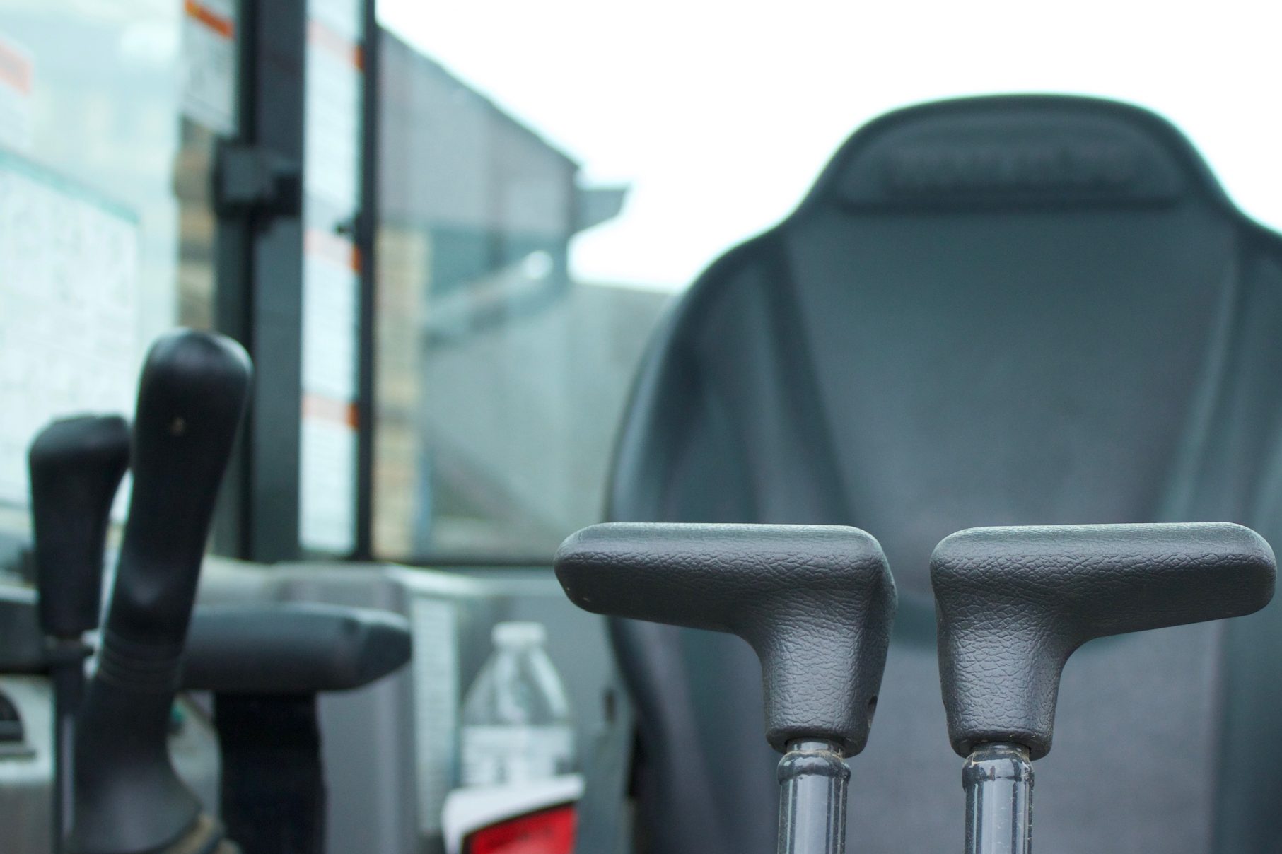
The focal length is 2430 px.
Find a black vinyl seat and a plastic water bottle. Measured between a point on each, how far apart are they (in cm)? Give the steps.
Black vinyl seat: pixel (1164, 740), depth ≈ 125.3 cm
Plastic water bottle: pixel (516, 713), depth ≈ 178.1 cm
Offset across the image ≈ 41.9 cm
Depth offset = 178.1 − 125.3 = 52.8 cm
Straight-line distance = √(offset across the image² + depth offset²) = √(41.9² + 52.8²) = 67.4 cm
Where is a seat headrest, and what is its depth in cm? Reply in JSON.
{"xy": [1012, 158], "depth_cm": 134.1}
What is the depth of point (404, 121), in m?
1.955
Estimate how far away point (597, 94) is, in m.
1.897
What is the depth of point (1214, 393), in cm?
129.5
